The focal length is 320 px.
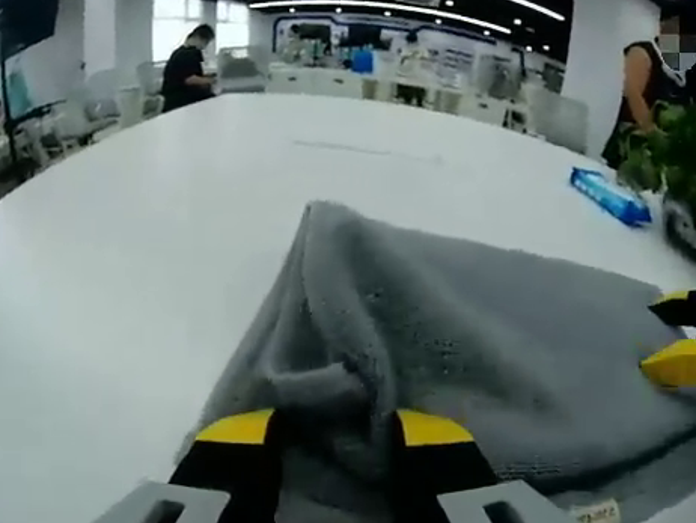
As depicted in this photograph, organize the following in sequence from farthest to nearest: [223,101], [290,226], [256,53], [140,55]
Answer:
[140,55], [256,53], [223,101], [290,226]

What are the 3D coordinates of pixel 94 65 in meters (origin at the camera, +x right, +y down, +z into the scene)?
(-2.642, -2.170, 2.088)

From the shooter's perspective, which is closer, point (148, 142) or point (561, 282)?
point (561, 282)

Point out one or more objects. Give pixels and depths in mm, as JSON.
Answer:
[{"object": "grey towel", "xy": [467, 351], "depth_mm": 126}, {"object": "white desk", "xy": [106, 259], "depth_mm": 194}]

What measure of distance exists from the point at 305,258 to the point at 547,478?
143 millimetres

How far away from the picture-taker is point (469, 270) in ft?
0.53

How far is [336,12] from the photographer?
4.40 meters

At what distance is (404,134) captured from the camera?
553 millimetres

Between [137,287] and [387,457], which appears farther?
[137,287]

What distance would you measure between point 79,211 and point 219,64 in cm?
237.2

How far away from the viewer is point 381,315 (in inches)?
4.90

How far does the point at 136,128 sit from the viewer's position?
1.947 ft

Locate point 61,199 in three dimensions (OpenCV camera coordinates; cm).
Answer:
(-37.0, -8.8, 28.4)

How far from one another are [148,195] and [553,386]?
376 millimetres

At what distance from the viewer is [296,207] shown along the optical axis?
27.6 cm

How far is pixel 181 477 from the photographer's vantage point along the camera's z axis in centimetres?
6.0

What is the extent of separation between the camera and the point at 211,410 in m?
0.11

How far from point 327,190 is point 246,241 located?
0.373 ft
